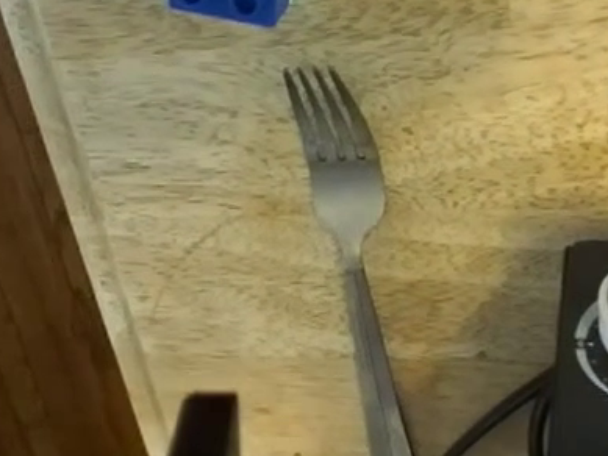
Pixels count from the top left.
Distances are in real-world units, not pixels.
A straight line from the spot at pixel (561,41) to the spot at pixel (57,117) would be 185 millimetres long.
Depth comparison of the spot at pixel (299,185) and the spot at pixel (597,302): the farther is the spot at pixel (299,185).
Comparing the spot at pixel (57,117) and the spot at pixel (561,41), the smaller distance from the camera belongs to the spot at pixel (561,41).
Seen from the camera, the spot at pixel (321,392) lies at a depth of 463 millimetres.
Weighing the spot at pixel (291,297) against the spot at pixel (336,13) for camera distance, the nearer is the spot at pixel (336,13).
The distance separating the spot at pixel (291,297) and the spot at pixel (299,185) is roughly 50 millimetres.
